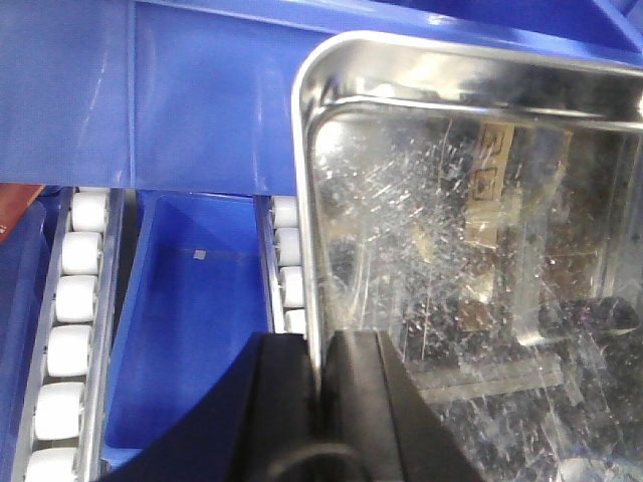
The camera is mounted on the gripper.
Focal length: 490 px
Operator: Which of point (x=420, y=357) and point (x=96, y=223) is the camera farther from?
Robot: point (x=96, y=223)
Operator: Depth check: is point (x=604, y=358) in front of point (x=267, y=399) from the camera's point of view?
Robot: no
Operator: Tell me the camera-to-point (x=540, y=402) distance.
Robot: 0.201m
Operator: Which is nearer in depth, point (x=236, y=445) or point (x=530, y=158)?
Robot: point (x=236, y=445)
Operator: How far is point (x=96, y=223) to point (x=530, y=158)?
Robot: 0.339m
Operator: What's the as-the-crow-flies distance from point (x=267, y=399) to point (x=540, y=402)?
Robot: 0.154m
